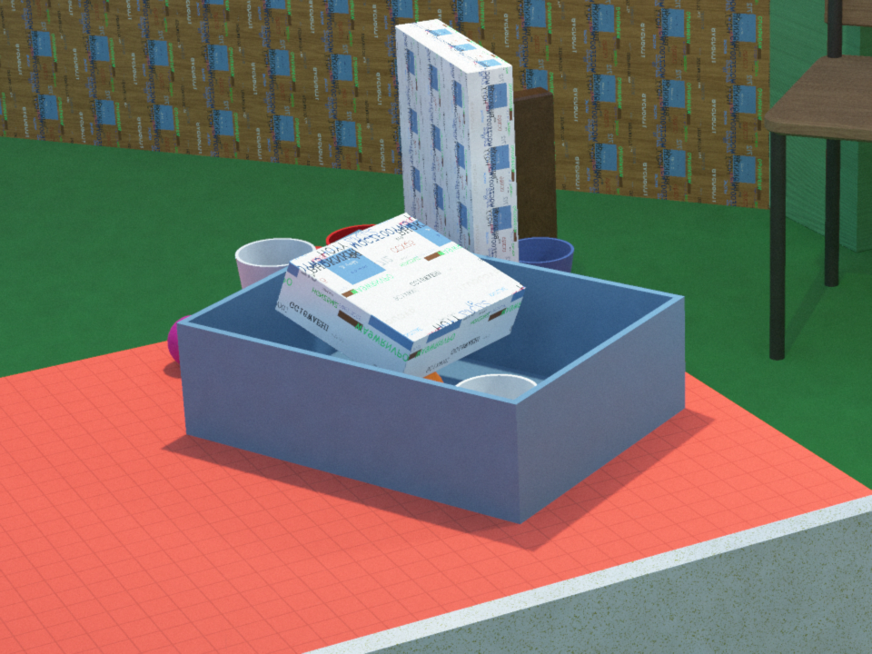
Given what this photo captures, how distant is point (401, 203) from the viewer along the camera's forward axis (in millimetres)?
5637

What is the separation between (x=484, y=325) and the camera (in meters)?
2.591

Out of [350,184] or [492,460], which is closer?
[492,460]

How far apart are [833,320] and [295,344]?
2368 mm

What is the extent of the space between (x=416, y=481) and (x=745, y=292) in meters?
2.692

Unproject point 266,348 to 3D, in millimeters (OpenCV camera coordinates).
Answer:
(-162, 20, 2508)

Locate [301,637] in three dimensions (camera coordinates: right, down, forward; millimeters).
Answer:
(-114, 263, 2216)

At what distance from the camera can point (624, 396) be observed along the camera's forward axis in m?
2.511

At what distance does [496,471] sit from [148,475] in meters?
0.360

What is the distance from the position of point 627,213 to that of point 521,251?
2.666 metres

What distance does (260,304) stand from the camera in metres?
2.662

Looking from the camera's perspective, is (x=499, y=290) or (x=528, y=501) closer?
(x=528, y=501)

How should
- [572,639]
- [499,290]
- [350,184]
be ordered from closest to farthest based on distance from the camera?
[572,639]
[499,290]
[350,184]

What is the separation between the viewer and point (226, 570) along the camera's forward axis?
2.335 metres

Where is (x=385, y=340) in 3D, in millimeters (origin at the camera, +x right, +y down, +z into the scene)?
(-48, 13, 2494)

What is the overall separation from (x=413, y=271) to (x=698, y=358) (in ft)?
7.372

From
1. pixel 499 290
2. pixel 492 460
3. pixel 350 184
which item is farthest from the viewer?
pixel 350 184

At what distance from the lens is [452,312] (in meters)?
2.541

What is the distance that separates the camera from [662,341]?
255.4 centimetres

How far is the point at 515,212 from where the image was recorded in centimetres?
272.6

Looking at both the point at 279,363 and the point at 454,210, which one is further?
the point at 454,210

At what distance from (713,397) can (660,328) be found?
13.2 centimetres

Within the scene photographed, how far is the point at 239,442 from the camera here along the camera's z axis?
2573mm
